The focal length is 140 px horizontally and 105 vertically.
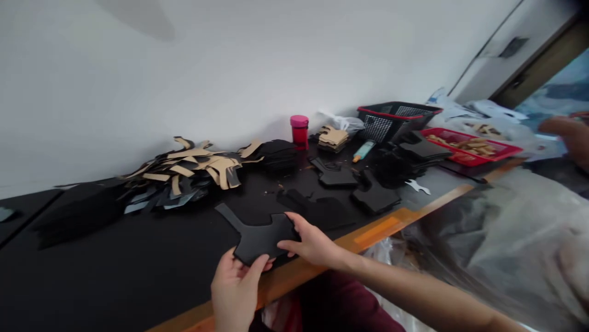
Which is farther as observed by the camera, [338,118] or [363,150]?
[338,118]

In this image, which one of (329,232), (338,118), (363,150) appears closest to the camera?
(329,232)

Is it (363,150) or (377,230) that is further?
(363,150)

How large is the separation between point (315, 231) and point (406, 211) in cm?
29.6

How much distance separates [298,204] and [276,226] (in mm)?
115

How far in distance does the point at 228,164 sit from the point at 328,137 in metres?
0.426

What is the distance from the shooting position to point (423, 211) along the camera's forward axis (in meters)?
0.387

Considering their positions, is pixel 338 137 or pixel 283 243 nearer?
pixel 283 243

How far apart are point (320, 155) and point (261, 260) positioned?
1.780ft

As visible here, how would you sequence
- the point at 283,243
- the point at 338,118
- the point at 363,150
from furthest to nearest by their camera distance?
the point at 338,118, the point at 363,150, the point at 283,243

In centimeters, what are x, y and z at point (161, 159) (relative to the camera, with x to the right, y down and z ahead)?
(-39.5, -2.2, 41.9)

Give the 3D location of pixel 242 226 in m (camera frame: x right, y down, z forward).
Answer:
(-0.101, 0.151, 0.266)

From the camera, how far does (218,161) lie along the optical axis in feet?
1.513

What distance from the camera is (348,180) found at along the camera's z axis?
1.519 ft

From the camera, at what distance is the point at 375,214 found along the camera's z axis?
0.370 m

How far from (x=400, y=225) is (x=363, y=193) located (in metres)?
0.123

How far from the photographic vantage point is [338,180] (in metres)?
0.464

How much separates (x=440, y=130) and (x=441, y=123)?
0.135m

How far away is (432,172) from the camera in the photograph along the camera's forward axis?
53.1 cm

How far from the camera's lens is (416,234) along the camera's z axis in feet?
2.780

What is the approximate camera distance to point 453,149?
566mm

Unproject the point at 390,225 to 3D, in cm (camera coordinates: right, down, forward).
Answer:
(23.0, 19.5, 35.0)

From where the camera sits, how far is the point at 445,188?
46.4 centimetres
